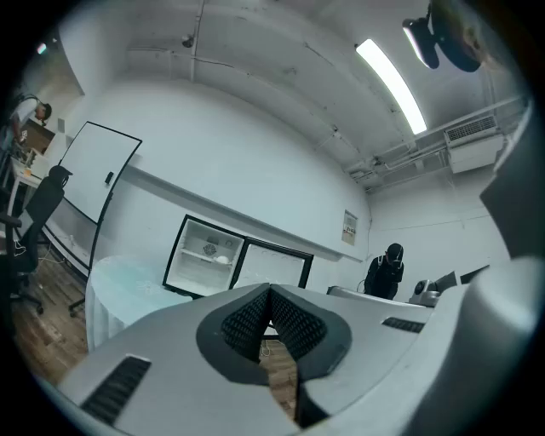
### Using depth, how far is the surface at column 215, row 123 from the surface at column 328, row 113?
About 1.54 metres

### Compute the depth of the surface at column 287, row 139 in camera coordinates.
About 1.72 metres

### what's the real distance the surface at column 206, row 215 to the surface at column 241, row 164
About 0.69 metres

